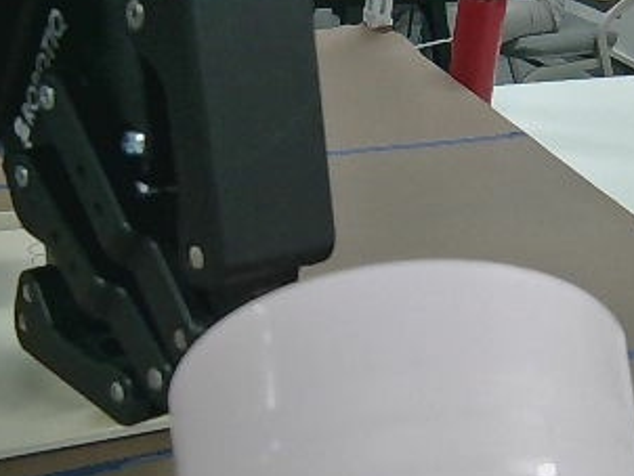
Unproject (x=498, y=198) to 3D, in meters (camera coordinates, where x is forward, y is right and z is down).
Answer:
(0.968, 0.182, -0.040)

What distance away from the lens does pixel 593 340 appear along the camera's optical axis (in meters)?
0.136

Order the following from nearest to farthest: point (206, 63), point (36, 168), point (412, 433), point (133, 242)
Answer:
point (412, 433)
point (206, 63)
point (133, 242)
point (36, 168)

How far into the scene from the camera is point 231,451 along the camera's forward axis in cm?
12.9

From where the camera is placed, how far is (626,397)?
5.46 inches

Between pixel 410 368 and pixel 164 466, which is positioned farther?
pixel 164 466

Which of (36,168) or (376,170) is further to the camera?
(376,170)

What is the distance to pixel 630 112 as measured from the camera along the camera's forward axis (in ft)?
4.878

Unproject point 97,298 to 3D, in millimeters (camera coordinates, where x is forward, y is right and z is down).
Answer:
(230, -51, 14)

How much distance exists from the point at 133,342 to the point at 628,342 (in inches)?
24.00

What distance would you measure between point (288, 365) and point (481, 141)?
992mm

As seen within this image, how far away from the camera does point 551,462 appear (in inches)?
4.76

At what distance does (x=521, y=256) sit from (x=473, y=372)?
76.4 centimetres

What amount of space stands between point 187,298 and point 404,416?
0.090 metres

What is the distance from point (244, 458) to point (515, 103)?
55.50 inches

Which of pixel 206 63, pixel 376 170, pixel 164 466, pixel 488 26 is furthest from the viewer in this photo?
pixel 488 26

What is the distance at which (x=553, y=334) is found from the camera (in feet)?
0.427

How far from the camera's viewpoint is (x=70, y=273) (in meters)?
0.238

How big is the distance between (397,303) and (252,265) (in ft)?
0.219

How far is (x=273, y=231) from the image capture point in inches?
7.47

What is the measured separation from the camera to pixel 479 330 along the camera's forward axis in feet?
0.411

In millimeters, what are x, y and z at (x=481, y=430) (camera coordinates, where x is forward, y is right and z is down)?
(120, 21, 24)

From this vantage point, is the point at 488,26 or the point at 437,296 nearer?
the point at 437,296
